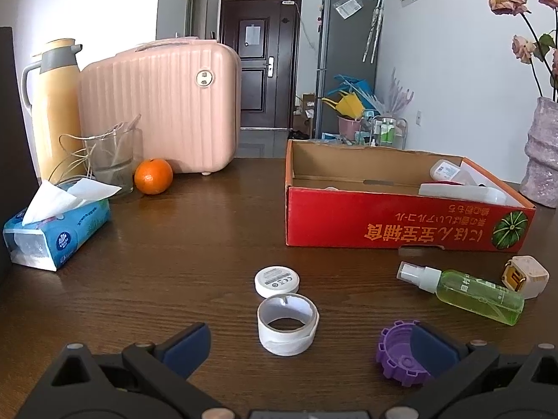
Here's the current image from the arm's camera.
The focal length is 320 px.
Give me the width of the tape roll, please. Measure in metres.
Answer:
The tape roll has a width of 0.042 meters.
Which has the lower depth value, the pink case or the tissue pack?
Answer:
Of the tissue pack and the pink case, the one nearer the lens is the tissue pack.
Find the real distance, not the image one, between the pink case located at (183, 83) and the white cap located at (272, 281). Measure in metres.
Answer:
Taking depth into account, the pink case located at (183, 83) and the white cap located at (272, 281) are 0.373 meters apart.
